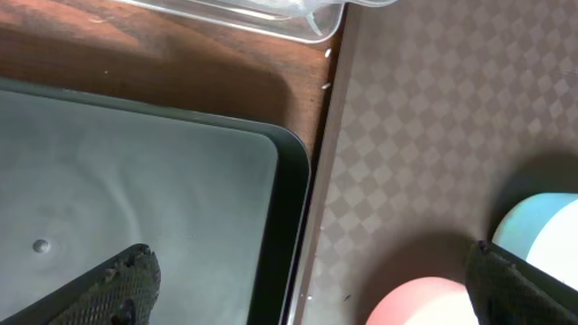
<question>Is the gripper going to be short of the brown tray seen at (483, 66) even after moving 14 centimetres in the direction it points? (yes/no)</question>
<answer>Yes.</answer>
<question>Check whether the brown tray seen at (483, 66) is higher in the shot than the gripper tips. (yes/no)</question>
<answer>Yes.</answer>
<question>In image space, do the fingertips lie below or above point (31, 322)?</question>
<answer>Above.</answer>
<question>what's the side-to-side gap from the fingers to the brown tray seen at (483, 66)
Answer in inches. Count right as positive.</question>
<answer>+5.1</answer>
